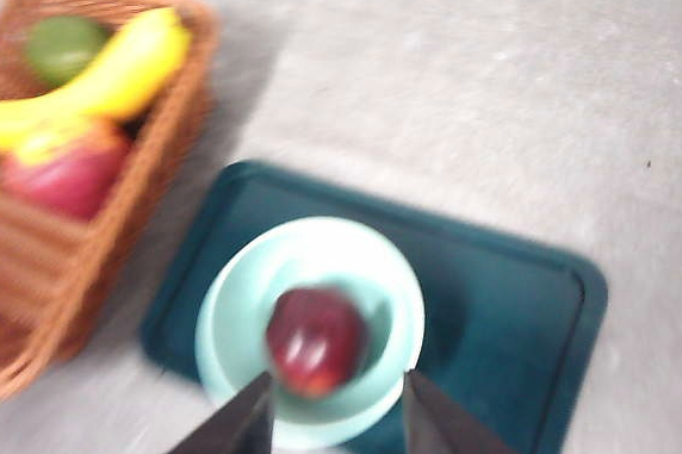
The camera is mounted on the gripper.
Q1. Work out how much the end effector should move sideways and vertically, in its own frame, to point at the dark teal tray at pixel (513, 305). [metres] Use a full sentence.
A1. Aligning the claw with the dark teal tray at pixel (513, 305) in the gripper's frame takes 0.105m right and 0.069m down.

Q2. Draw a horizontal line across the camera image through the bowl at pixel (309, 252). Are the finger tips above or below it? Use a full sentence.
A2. The finger tips appear below the bowl at pixel (309, 252) in the camera image.

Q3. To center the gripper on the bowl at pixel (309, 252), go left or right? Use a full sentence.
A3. To grasp the bowl at pixel (309, 252), the jaws have to slide left.

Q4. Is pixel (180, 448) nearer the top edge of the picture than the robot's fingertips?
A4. No.

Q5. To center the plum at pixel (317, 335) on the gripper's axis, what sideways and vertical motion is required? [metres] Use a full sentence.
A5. To line the gripper up with the plum at pixel (317, 335) in its own frame, it should move 0.010m left and 0.066m down.

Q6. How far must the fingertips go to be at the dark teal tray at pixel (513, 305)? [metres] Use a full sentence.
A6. Right now, the dark teal tray is 0.222m from the gripper tips.

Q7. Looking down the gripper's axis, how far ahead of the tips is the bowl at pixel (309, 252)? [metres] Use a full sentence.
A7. Along where the gripper points, the separation between its tips and the bowl at pixel (309, 252) is 0.198m.

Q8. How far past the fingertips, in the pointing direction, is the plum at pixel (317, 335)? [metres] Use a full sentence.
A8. Ignoring sideways offset, the plum at pixel (317, 335) is ahead of the fingertips along the approach axis by 0.143m.

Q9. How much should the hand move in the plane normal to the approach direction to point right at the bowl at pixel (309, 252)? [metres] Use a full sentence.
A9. To line the gripper up with the bowl at pixel (309, 252) in its own frame, it should move 0.017m left and 0.040m down.

